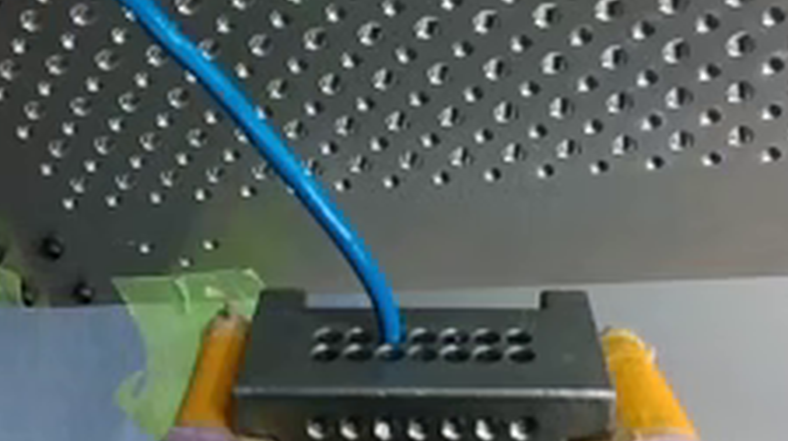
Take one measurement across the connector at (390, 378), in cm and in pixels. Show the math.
Physical size ≈ 4.1 cm
Edge pixels: (236, 378), (611, 378)
Apparent size = 611 - 236 = 375 px
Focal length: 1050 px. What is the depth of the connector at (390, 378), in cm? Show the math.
Depth = focal length × physical size / apparent size = 1050 × 4.1 / 375 = 11.5 cm
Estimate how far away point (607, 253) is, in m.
0.426
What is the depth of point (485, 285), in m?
0.450
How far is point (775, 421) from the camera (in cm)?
77.5
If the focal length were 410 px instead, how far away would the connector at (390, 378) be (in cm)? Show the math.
Depth = focal length × physical size / apparent size = 410 × 4.1 / 375 = 4.5 cm
